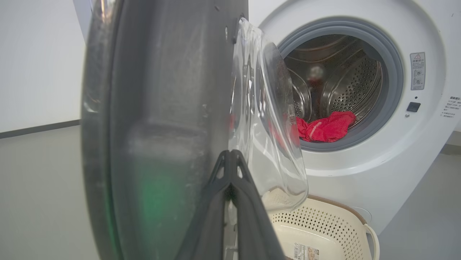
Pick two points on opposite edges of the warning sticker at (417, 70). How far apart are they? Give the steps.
Actual size ≈ 7.9 cm
Endpoints: (417, 52), (418, 89)
Size in the image = √((418 − 417)² + (89 − 52)²) = 37 px
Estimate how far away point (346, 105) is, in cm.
74.6
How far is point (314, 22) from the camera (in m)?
0.381
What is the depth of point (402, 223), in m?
0.635
